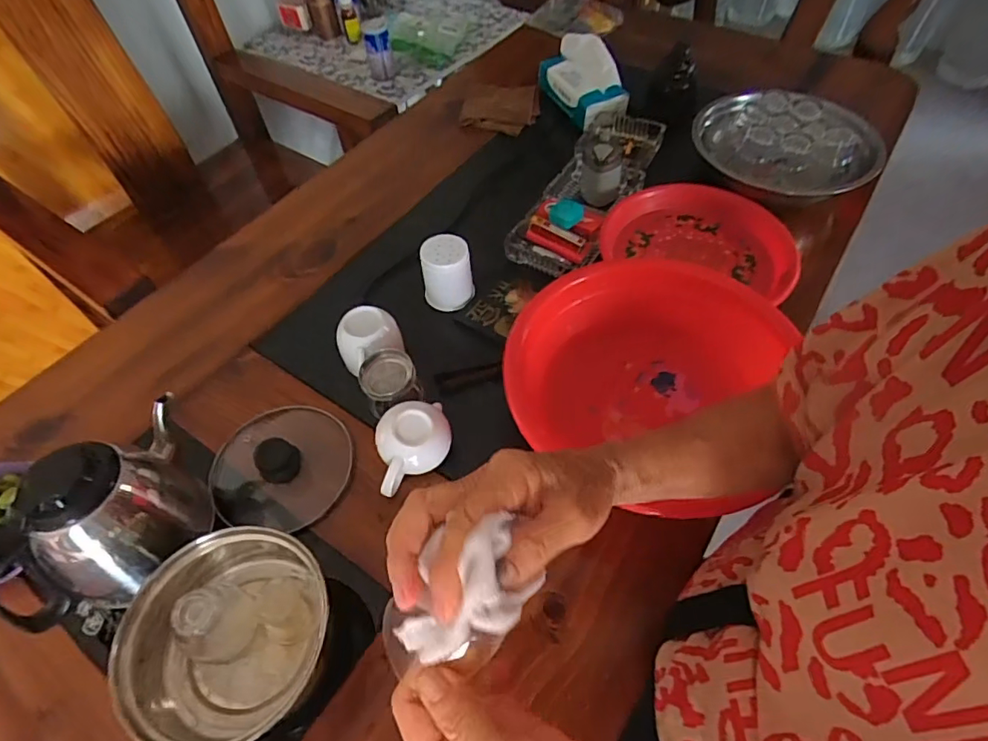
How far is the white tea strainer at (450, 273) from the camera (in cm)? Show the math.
Edges: (441, 233), (452, 312)
Physical span ≈ 10.5 cm
Span in the image = √((452 - 441)² + (312 - 233)²) = 80 px
Focal length ≈ 530 px
Depth = focal length · physical span / span in the image = 530 · 10.5 / 80 = 69.6 cm
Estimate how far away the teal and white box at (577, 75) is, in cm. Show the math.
Edges: (567, 33), (606, 112)
Physical span ≈ 15.9 cm
Span in the image = √((606 - 567)² + (112 - 33)²) = 88 px
Depth = focal length · physical span / span in the image = 530 · 15.9 / 88 = 95.8 cm
